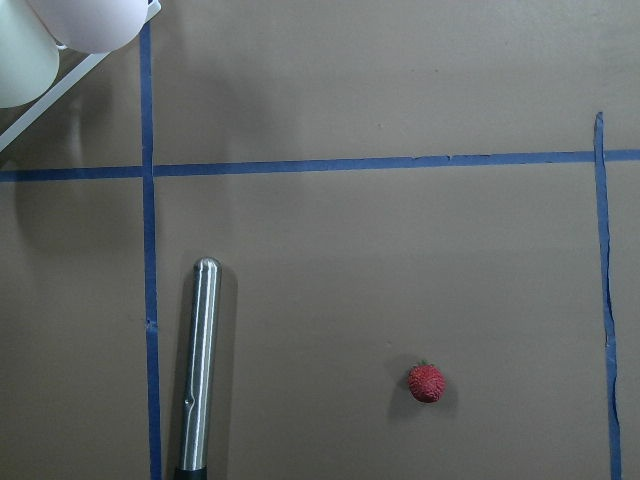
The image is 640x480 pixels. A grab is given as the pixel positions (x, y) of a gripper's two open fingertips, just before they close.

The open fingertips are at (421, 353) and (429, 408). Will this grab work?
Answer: Yes

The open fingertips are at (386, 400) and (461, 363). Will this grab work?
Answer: Yes

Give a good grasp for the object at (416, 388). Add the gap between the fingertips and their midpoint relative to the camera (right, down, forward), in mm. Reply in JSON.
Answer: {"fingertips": [[401, 400], [445, 360]], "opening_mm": 51, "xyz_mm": [88, 117, 396]}

